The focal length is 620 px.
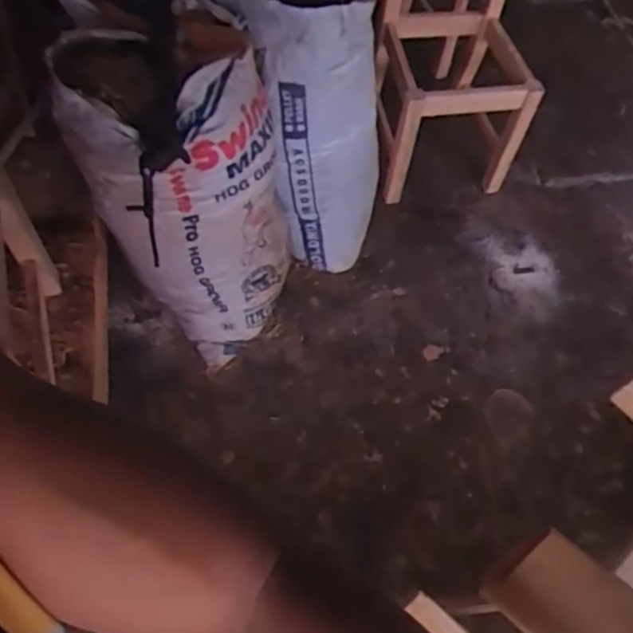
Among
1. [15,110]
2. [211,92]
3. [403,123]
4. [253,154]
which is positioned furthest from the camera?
[403,123]

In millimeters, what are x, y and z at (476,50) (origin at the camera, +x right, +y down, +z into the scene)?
(564, -938, 2181)

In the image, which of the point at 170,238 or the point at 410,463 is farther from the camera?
the point at 410,463

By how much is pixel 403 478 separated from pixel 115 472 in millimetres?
1439

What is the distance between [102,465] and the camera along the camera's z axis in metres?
0.276

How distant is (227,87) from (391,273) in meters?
0.890

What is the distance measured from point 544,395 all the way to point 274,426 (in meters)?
0.775

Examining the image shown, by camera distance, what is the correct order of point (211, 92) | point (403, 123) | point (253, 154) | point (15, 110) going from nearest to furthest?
1. point (211, 92)
2. point (253, 154)
3. point (15, 110)
4. point (403, 123)

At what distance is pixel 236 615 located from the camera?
295mm

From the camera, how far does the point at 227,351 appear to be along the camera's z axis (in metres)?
1.737

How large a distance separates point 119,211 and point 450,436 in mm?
1029

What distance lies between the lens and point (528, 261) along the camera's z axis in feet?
6.671

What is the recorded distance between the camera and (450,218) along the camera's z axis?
83.23 inches

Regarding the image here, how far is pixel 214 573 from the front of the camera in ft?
0.932

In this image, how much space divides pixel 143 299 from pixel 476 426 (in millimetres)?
1035

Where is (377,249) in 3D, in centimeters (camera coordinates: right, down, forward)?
(19.8, -21.6, 201.0)

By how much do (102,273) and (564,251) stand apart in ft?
4.795

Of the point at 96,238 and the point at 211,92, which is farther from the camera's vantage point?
the point at 96,238

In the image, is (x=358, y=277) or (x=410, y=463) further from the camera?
(x=358, y=277)

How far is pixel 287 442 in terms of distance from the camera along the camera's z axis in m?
1.636

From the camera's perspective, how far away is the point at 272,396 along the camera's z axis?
5.557 ft

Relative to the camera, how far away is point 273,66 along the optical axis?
4.541 ft

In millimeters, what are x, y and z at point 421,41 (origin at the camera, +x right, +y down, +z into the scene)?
(367, -964, 2163)
